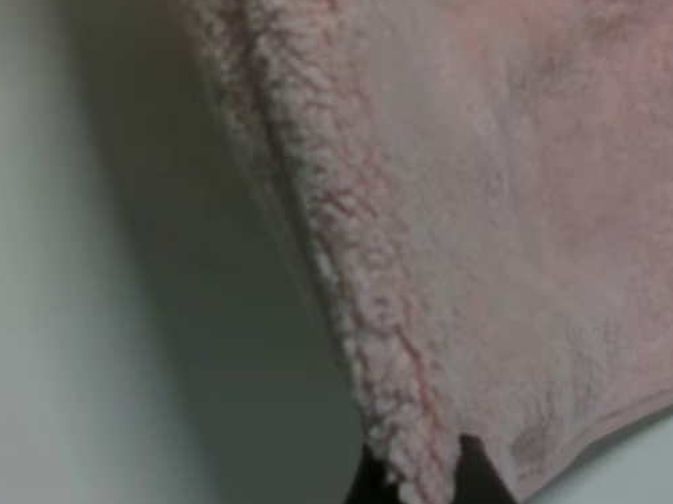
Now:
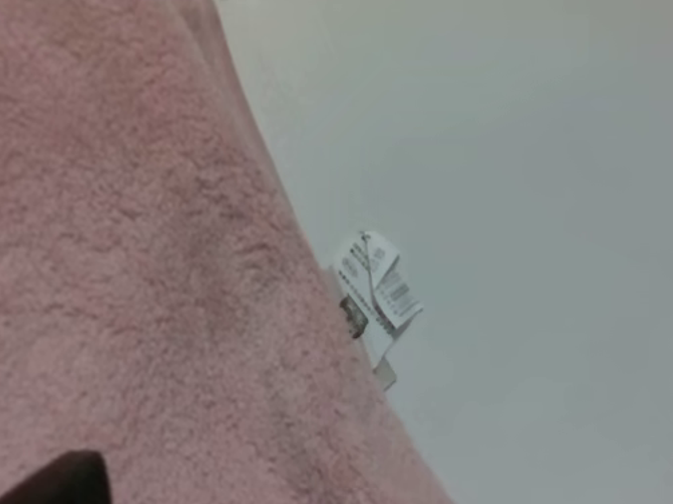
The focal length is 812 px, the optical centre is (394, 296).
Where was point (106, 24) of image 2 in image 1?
out of view
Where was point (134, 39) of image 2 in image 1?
out of view
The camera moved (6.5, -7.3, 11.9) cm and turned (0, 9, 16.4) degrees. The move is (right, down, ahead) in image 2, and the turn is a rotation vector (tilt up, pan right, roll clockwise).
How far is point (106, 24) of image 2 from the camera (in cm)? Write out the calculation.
Match in image 1: out of view, so can't triangulate
Estimated depth ≈ 19.2 cm
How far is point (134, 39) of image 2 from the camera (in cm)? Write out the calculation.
Match in image 1: out of view, so can't triangulate
Estimated depth ≈ 19.3 cm
